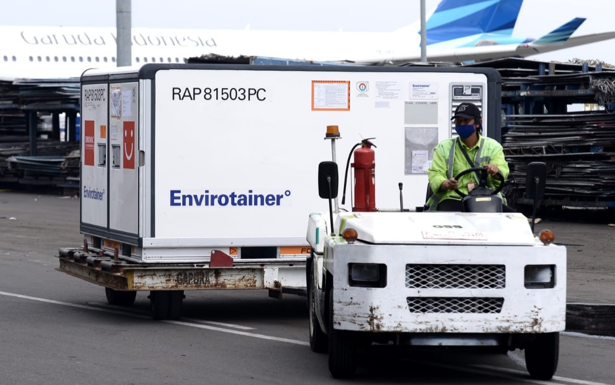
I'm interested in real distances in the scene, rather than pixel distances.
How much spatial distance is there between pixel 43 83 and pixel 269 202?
44.5m

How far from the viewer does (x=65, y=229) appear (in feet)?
145

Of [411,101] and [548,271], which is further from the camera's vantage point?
[411,101]

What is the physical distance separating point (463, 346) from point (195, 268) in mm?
6322

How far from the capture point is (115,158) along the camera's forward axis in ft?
72.5

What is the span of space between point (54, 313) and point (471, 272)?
8.76 metres

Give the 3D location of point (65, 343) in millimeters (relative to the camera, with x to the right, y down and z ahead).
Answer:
(-2138, 1339, 18687)

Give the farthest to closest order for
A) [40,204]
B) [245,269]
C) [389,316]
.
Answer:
1. [40,204]
2. [245,269]
3. [389,316]

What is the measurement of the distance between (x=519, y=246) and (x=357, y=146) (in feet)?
23.4

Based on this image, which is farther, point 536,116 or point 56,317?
point 536,116

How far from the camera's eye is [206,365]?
16.9m

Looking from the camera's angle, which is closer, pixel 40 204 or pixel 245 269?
pixel 245 269

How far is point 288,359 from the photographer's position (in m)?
17.5

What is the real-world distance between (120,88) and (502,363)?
5.97 metres

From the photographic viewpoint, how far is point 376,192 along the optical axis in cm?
2170

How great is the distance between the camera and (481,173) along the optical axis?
54.7 ft

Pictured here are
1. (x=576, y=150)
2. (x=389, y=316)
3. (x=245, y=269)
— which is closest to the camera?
(x=389, y=316)

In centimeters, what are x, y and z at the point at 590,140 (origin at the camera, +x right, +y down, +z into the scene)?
(593, -109, 4437)

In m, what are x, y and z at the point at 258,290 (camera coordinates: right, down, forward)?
(-0.64, 1.29, 27.72)

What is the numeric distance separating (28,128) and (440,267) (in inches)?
2208

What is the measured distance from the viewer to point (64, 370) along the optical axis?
16172 millimetres

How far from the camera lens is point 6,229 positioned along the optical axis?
144ft

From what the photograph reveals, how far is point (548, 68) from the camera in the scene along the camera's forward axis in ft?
164
